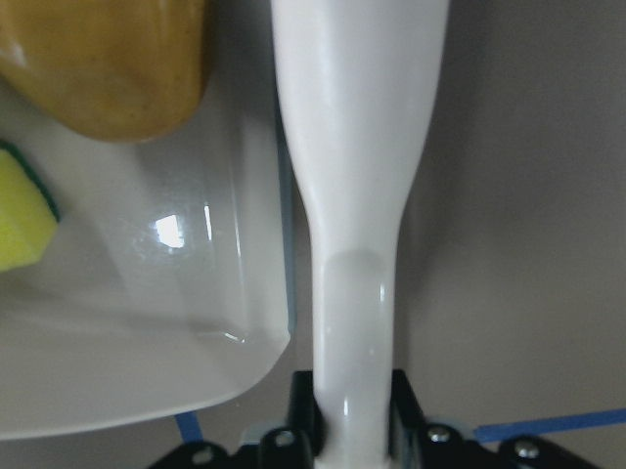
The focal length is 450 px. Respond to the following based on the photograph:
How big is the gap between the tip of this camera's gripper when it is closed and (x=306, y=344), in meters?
0.05

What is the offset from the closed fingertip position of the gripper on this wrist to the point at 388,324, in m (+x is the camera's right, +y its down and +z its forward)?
(0.009, -0.032, -0.028)

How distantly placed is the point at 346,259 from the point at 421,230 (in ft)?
0.22

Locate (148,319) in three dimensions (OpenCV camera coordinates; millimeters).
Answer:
(-71, 36, 193)

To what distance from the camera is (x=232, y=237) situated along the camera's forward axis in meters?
0.18

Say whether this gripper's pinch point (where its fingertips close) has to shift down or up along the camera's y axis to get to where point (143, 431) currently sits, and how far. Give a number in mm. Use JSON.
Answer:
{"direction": "down", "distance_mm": 37}

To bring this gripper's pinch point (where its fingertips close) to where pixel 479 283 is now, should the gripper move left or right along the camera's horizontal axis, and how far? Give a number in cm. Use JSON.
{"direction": "right", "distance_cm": 5.8}

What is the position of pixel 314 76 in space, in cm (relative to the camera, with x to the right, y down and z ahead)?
(0.0, -3.9, 11.0)

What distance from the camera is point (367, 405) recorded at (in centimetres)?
13.3

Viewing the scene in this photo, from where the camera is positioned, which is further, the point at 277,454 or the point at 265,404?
the point at 265,404

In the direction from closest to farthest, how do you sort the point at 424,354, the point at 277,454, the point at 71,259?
the point at 277,454 < the point at 71,259 < the point at 424,354

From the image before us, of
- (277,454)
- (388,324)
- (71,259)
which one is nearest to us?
(277,454)

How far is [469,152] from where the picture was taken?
0.17m

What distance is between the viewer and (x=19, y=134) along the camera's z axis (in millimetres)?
163

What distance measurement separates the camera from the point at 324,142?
11.4 cm

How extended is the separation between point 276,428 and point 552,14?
0.518ft

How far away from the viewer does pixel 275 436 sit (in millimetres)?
113

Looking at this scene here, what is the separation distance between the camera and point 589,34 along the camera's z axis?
155 millimetres

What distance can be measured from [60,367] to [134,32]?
0.453 ft

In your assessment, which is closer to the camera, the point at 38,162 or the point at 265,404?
the point at 38,162

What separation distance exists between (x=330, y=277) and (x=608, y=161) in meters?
0.12

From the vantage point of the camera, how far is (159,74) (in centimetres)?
14.4

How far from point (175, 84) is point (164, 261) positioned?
7.1 centimetres

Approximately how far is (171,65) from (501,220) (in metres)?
0.14

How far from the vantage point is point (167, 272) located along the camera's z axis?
18.5 centimetres

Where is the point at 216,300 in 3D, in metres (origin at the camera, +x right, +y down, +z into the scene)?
(-0.041, 0.027, 0.192)

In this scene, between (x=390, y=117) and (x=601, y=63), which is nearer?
(x=390, y=117)
